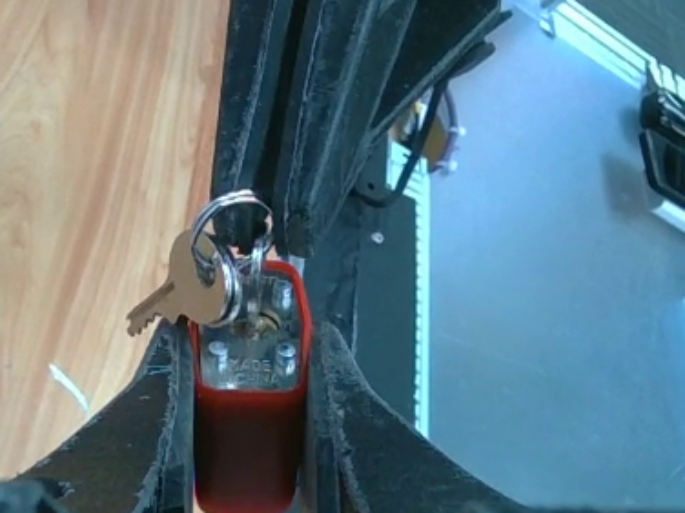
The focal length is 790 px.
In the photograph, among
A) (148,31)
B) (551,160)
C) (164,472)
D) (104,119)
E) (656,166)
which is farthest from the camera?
(656,166)

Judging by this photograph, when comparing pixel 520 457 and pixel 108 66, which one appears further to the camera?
pixel 520 457

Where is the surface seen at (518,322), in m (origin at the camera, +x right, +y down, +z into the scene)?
(0.136, 0.052, 0.641)

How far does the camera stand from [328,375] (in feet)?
0.368

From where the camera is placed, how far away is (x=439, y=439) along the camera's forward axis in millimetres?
539

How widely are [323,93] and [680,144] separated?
0.887 m

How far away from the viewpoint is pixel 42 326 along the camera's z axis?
1.312ft

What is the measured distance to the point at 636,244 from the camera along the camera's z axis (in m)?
0.806

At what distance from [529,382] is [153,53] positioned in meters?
0.369

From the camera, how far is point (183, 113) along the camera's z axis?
1.698ft

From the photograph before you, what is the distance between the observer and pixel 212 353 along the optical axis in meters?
0.118

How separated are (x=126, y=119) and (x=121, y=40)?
0.062 m

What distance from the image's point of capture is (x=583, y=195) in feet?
2.566

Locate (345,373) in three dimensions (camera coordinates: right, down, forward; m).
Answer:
(0.000, 0.017, 0.115)

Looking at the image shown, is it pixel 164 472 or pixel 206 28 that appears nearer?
pixel 164 472

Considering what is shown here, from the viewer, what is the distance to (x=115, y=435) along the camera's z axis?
8.8cm

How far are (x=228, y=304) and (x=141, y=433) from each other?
35 mm

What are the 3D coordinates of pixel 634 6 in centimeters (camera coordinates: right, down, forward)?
(118.0, -102.4, 331.5)

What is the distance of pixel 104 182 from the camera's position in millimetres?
458

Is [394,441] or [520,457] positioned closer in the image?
[394,441]

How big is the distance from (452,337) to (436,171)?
14.6 centimetres

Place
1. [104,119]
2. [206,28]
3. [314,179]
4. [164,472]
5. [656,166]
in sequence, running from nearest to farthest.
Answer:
1. [164,472]
2. [314,179]
3. [104,119]
4. [206,28]
5. [656,166]

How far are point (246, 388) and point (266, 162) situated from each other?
0.033 meters
